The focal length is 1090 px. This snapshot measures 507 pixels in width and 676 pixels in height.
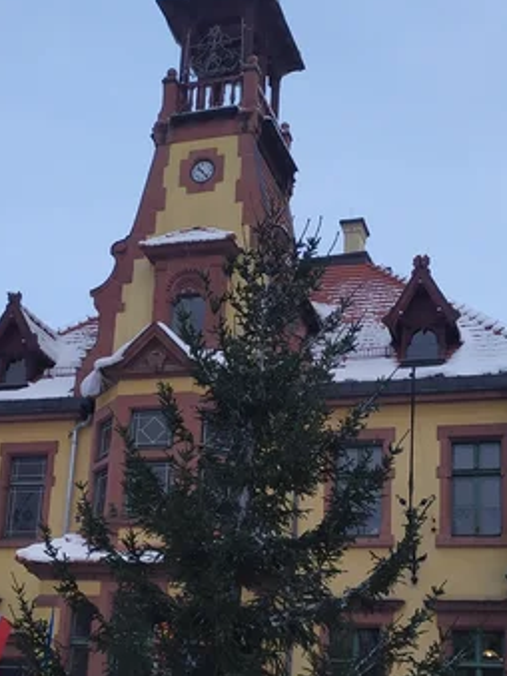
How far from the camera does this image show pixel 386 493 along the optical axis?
21536 mm

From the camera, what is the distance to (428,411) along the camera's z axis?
72.7 feet

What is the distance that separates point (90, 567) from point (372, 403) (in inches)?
355

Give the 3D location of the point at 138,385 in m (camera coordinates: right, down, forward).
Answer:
(-2.38, 1.00, 22.61)

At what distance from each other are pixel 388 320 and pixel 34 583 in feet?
31.0

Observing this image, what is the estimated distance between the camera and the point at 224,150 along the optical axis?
26.2m

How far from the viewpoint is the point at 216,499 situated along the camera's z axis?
1256cm

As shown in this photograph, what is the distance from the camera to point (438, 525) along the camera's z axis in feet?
69.4

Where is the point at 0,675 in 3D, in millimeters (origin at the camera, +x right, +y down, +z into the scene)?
(-5495, 7320, 22941)

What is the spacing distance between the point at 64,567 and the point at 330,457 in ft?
11.6

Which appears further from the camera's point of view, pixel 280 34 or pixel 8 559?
pixel 280 34

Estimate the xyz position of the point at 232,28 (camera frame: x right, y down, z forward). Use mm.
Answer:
(-557, -7837, 28976)

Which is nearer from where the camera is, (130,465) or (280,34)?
(130,465)

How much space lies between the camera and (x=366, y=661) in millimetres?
12068

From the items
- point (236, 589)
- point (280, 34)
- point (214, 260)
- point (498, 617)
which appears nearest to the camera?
point (236, 589)

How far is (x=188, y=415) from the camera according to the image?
889 inches

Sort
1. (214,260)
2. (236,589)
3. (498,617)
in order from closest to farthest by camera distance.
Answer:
(236,589)
(498,617)
(214,260)

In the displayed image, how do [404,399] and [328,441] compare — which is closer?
[328,441]

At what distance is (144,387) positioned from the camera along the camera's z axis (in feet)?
73.9

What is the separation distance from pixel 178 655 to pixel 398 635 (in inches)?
98.0

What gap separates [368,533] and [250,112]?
34.5ft

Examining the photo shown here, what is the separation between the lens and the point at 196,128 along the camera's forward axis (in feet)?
88.0

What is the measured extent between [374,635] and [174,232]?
10.1 metres
